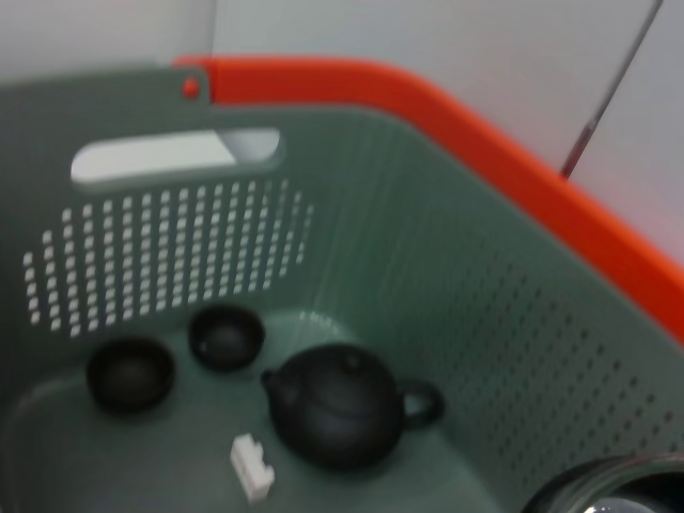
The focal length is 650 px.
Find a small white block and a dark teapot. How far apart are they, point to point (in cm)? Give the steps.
Small white block: pixel (254, 476), depth ≈ 35.8 cm
Dark teapot: pixel (336, 401), depth ≈ 37.3 cm
Gap in the image plane ≈ 5.8 cm
Depth gap = 37.3 − 35.8 = 1.5 cm
Straight-line distance = √(gap in the image plane² + depth gap²) = √(5.8² + 1.5²) = 6.0 cm
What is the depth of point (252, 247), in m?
0.42
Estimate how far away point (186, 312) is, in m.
0.43
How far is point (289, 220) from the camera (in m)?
0.43
